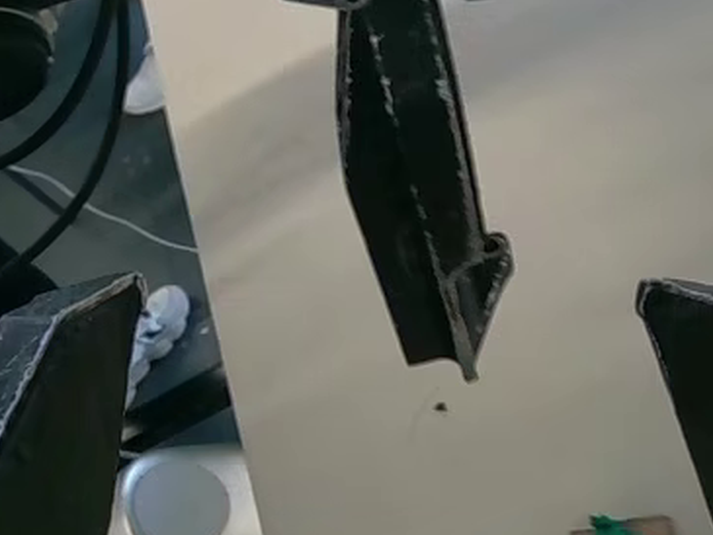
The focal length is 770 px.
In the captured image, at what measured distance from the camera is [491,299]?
0.393 feet

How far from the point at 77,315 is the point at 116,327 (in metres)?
0.012

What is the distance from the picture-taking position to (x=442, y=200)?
110mm

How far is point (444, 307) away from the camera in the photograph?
0.120 meters

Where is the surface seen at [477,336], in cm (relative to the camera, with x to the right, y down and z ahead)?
(1.9, 1.1, 12.2)

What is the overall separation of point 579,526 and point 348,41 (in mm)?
168

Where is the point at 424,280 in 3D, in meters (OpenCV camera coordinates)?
(0.011, 0.002, 0.118)

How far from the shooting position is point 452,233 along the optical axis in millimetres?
113

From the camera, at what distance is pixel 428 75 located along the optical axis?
99 millimetres

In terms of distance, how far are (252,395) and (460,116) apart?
206 mm

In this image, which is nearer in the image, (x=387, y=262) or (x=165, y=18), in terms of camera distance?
(x=387, y=262)

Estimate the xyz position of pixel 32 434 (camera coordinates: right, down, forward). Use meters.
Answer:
(-0.029, 0.015, 0.068)

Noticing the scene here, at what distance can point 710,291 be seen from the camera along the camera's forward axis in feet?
0.304

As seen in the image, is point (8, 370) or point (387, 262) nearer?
point (8, 370)

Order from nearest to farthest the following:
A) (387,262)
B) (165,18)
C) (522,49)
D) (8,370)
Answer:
(8,370), (387,262), (522,49), (165,18)

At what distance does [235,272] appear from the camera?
0.321m

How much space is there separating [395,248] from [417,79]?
2.8cm

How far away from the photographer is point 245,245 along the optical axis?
0.325 metres

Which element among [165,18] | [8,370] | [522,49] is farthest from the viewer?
[165,18]

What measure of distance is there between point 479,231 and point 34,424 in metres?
0.069

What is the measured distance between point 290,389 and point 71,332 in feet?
0.682

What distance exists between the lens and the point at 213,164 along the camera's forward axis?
35.5 cm
